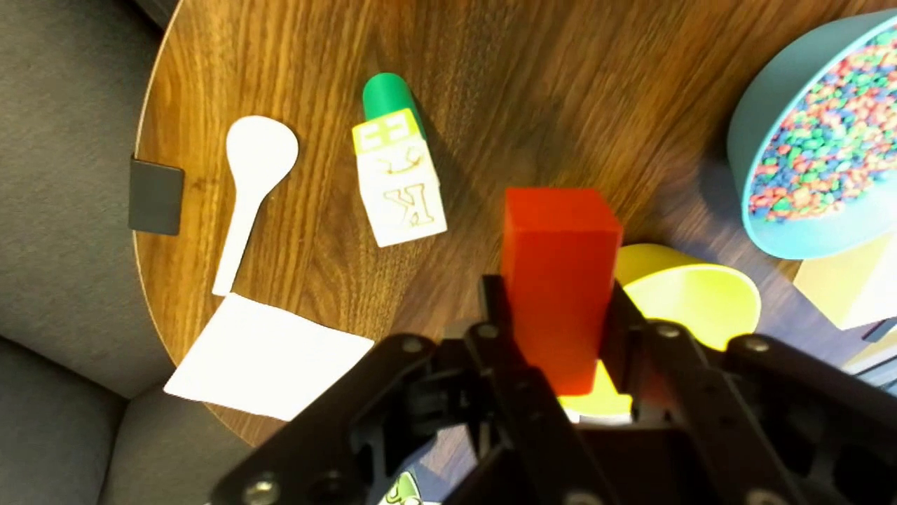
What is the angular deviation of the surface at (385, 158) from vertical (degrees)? approx. 1 deg
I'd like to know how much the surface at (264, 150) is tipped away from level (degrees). approx. 1 deg
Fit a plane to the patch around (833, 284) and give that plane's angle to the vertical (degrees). approx. 6 deg
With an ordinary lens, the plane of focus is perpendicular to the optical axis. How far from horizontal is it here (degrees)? approx. 41 deg
